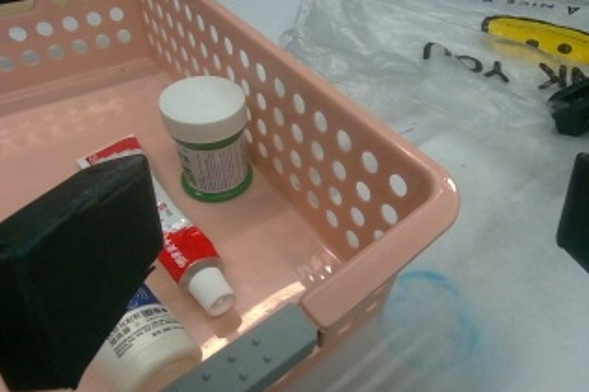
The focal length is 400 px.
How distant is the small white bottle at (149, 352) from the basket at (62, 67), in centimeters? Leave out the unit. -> 23.5
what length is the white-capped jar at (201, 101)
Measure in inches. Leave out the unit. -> 2.6
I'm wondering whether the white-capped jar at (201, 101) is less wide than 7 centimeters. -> yes
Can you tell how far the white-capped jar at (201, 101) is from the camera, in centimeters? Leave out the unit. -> 19.0
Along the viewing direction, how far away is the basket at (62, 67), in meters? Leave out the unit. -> 0.275
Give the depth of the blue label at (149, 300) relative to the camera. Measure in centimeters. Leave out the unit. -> 15.1
